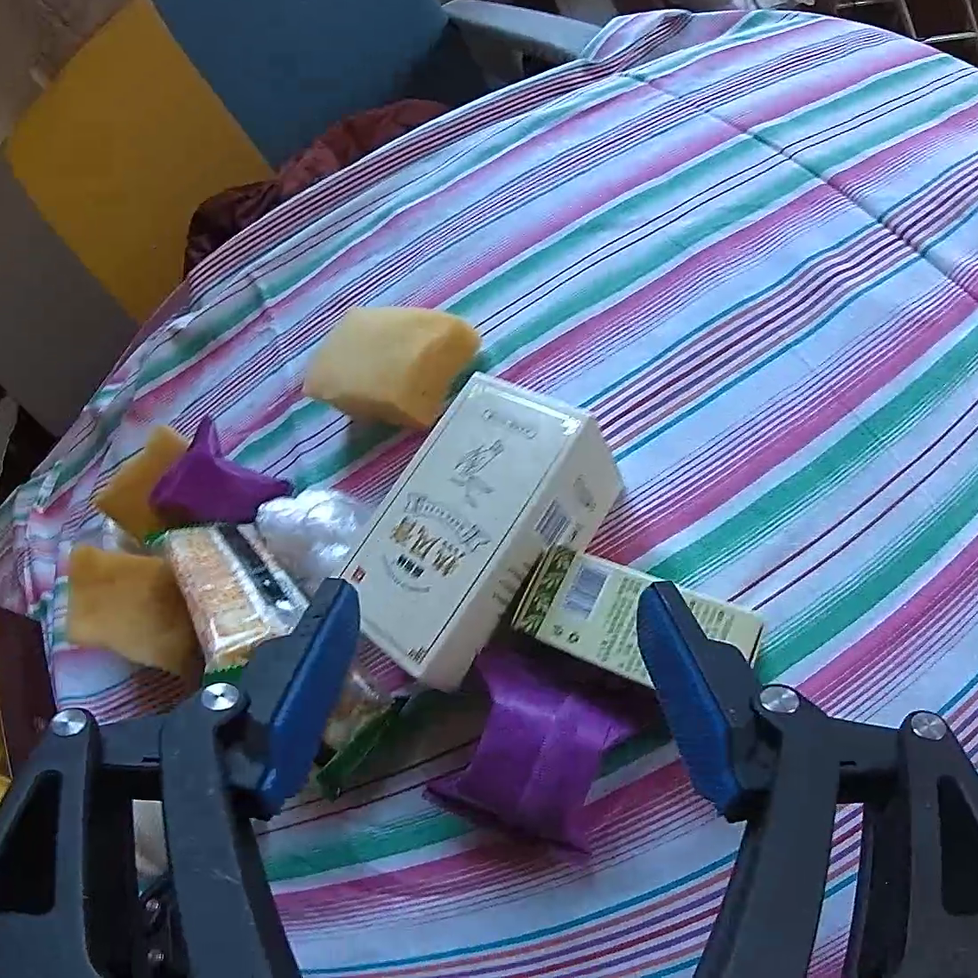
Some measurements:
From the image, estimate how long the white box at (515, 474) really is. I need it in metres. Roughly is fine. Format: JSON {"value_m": 0.09}
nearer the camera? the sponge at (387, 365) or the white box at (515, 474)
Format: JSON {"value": "white box"}
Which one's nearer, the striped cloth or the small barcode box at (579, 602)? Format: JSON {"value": "small barcode box"}
